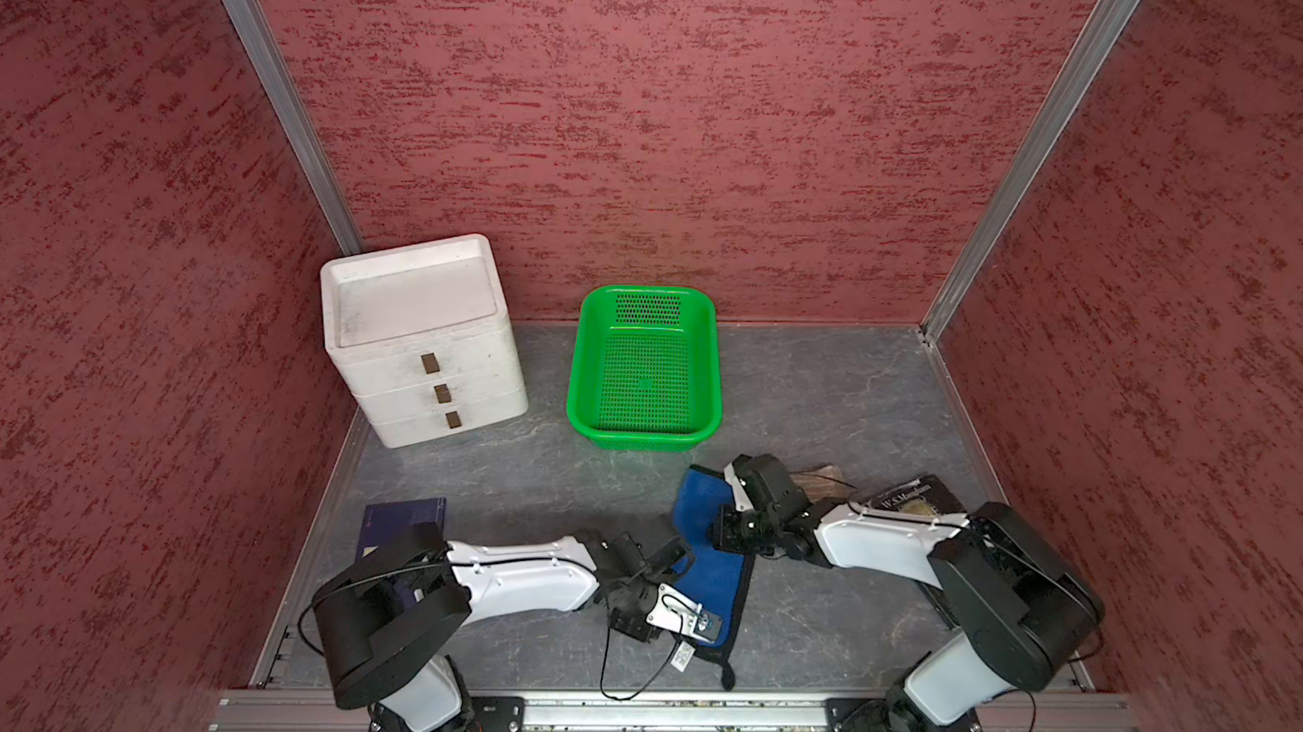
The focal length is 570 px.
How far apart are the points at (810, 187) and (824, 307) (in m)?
0.308
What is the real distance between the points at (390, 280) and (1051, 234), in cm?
109.1
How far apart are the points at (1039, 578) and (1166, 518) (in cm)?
39.7
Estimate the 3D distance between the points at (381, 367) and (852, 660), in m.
0.823
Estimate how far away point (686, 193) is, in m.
1.016
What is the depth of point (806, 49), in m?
0.834
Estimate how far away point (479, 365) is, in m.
0.940
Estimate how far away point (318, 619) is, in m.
0.468
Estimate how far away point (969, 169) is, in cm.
98.7
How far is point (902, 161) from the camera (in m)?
0.976
